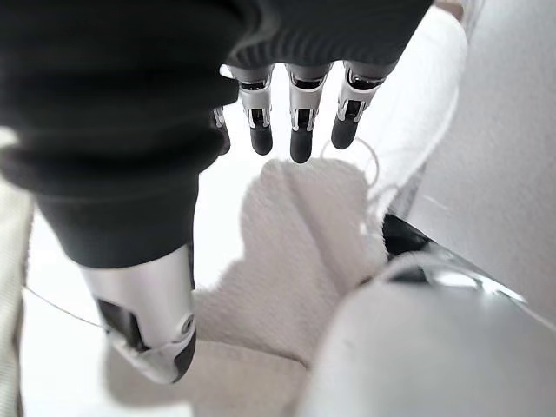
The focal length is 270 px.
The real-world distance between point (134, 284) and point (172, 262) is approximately 0.9 centimeters.
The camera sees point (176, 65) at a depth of 4.7 centimeters.
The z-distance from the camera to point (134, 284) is 6.2 centimeters.
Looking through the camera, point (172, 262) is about 6.5 centimeters away.
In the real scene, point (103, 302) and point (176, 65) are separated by 5.3 centimeters, point to point.
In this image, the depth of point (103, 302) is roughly 6.4 centimeters.
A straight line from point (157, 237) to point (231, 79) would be 3.8 centimeters long.
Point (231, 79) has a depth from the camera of 6.1 centimeters.
